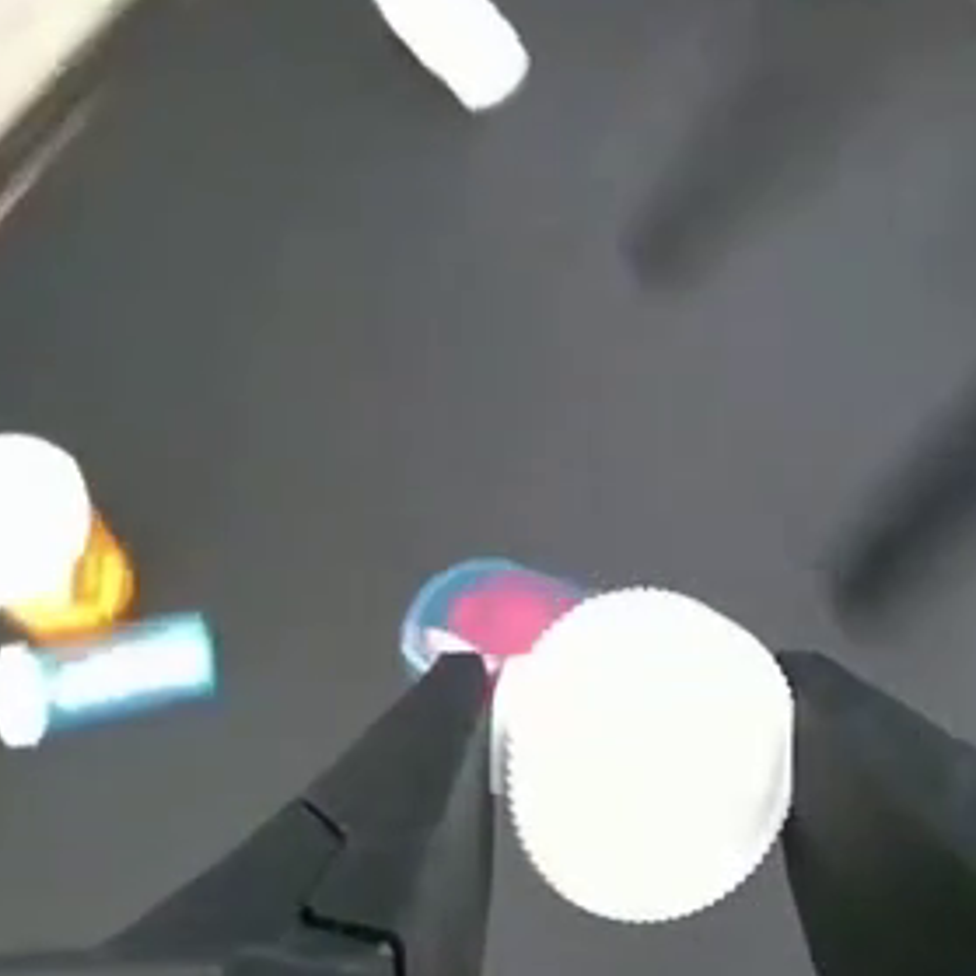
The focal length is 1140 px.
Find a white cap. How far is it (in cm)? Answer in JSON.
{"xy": [641, 708], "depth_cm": 9.1}
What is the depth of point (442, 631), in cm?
37.8
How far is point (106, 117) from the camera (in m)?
0.45
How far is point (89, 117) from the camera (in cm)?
45.3
